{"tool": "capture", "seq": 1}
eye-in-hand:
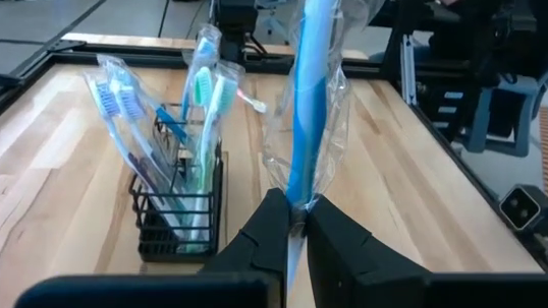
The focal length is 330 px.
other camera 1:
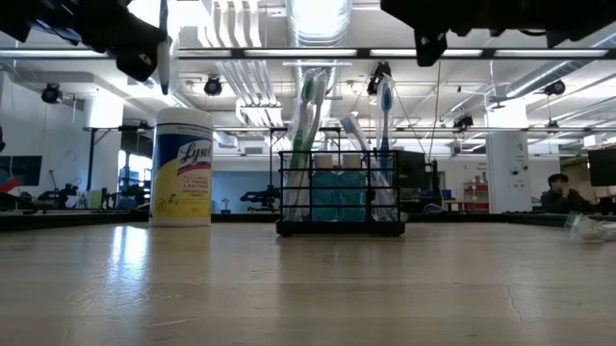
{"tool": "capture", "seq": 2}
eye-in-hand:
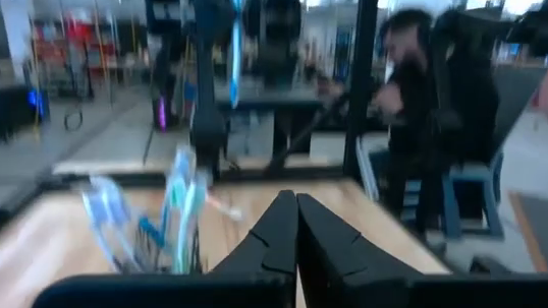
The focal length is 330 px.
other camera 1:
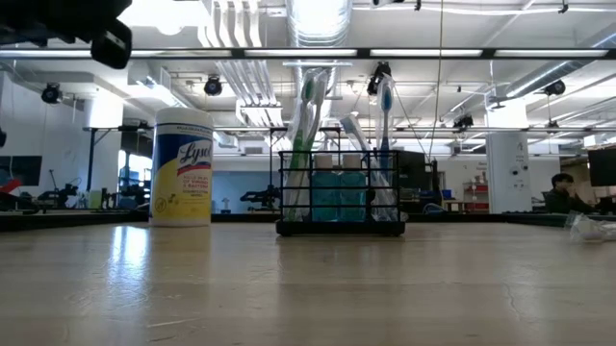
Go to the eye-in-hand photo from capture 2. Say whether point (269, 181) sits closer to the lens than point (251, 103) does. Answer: yes
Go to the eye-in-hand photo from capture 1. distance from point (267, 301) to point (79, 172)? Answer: It comes to 50.6 cm.
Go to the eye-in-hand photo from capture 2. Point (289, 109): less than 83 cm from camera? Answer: no
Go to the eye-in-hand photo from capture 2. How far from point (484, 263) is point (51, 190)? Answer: Around 81.6 cm, point to point.
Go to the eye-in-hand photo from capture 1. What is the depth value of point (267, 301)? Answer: Around 3.6 cm.
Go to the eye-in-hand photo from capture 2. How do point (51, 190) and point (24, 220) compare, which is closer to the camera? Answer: Should be point (24, 220).
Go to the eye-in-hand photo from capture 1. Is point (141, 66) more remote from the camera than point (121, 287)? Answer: yes
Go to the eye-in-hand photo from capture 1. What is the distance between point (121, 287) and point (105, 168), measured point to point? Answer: They're about 49.3 cm apart.
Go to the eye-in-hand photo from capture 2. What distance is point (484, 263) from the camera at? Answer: Its depth is about 45.5 cm.
